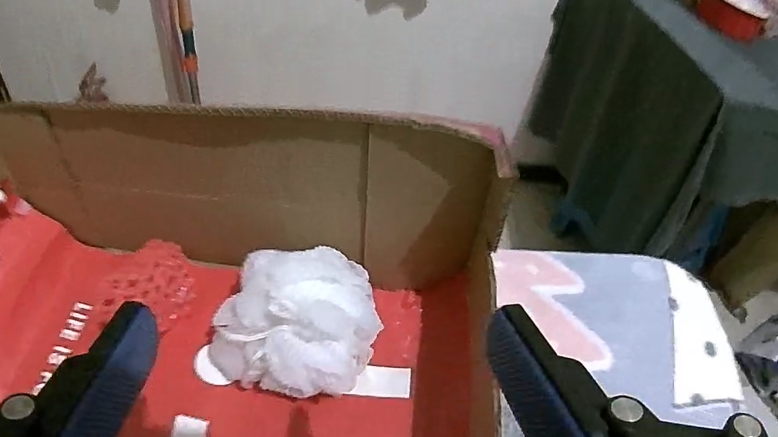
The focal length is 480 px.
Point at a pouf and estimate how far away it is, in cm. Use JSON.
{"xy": [296, 326], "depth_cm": 24.4}
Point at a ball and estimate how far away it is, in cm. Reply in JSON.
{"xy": [154, 288], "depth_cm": 27.5}
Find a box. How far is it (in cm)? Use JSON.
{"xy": [246, 168], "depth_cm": 27.8}
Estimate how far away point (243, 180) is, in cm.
28.5
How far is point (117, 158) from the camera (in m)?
0.291
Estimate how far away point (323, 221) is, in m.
0.295
